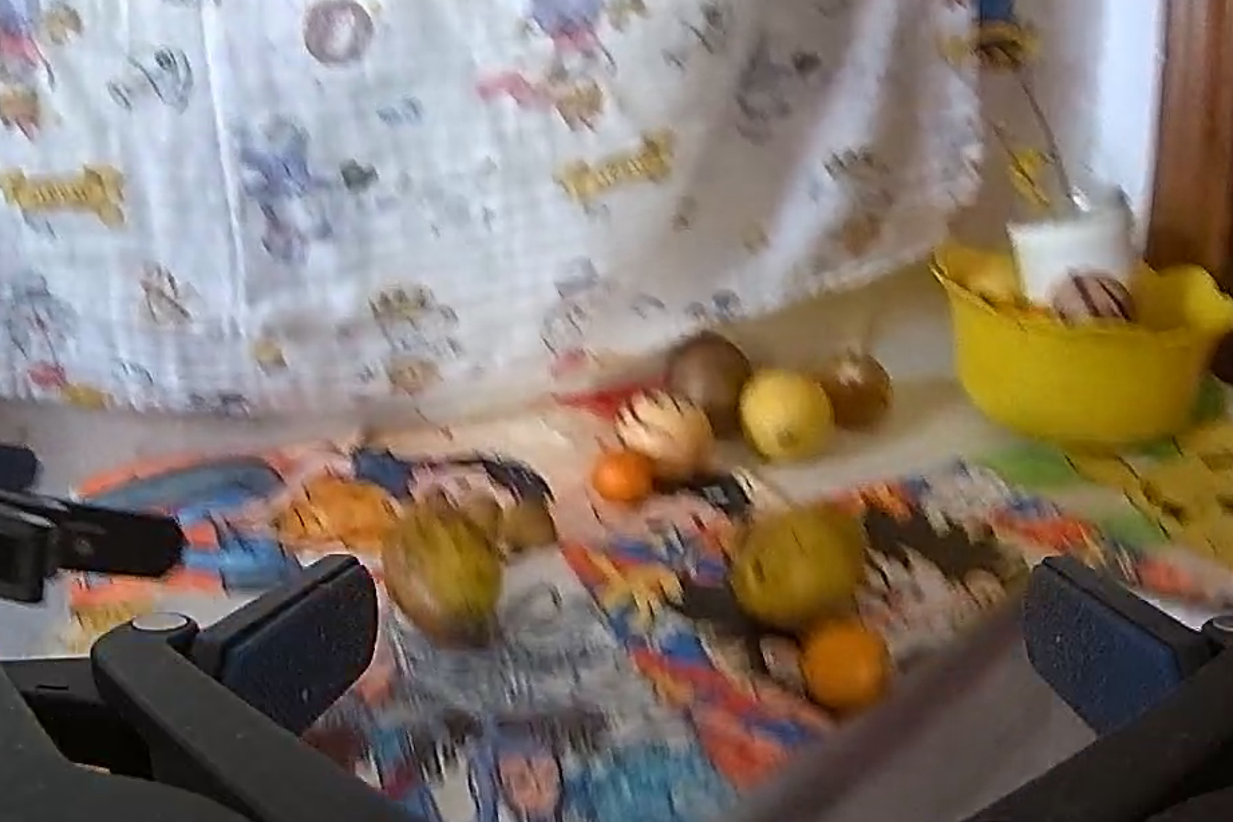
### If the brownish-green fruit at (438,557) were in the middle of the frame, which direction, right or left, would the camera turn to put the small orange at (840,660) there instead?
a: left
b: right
b: right

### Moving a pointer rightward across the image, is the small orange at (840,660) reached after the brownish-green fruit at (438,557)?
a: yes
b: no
a: yes

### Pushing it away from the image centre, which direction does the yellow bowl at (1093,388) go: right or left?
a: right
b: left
a: right

